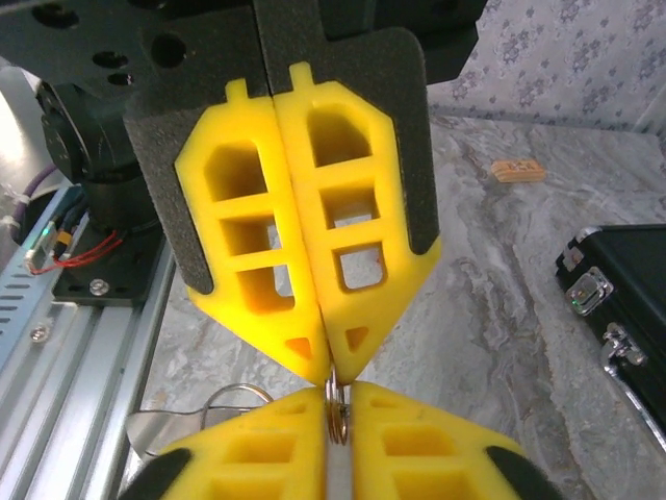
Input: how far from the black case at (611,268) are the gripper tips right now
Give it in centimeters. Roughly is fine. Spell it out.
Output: thirty-three centimetres
